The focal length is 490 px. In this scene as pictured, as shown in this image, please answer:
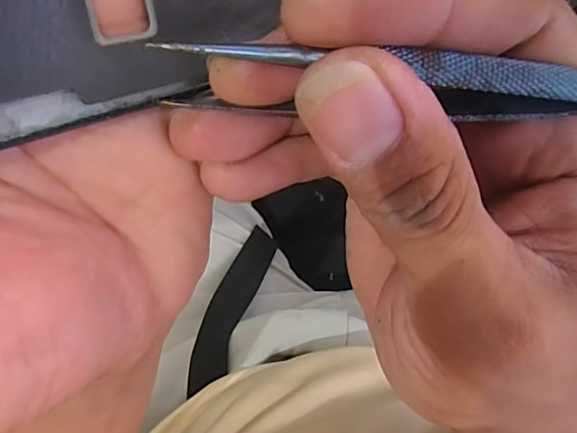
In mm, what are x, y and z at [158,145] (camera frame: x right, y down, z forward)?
(-27, -15, 101)

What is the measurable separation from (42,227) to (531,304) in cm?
9.2

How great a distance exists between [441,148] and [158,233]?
0.205 feet

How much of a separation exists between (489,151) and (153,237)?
0.078m

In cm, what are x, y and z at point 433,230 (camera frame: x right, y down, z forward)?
(2.7, 0.3, 9.1)

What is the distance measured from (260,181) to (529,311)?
62 millimetres

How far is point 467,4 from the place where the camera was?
0.272 feet

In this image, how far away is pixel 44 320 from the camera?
0.083m

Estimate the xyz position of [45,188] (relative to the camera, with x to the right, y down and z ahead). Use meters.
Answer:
(-0.045, -0.006, 0.093)

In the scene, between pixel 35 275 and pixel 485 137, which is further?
pixel 485 137

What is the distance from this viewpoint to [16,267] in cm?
8.0

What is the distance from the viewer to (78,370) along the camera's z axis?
9.3 cm

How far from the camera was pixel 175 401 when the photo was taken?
0.374m

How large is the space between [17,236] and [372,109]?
62 millimetres

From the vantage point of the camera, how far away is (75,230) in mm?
93

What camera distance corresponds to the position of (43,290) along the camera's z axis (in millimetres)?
83

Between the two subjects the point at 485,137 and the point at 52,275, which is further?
the point at 485,137

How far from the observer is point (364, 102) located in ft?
0.261

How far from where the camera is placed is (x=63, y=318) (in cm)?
8.6

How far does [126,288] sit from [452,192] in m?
0.067
